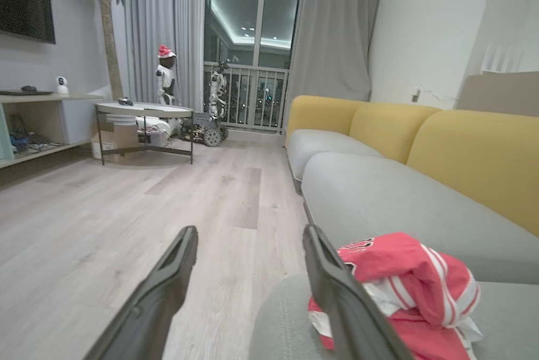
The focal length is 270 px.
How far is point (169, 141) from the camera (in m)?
3.314
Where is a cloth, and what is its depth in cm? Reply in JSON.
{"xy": [421, 285], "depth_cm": 28.4}
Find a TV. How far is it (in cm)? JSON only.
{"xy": [16, 17], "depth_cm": 174.5}
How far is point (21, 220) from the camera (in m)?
1.266
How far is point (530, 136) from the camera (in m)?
0.865
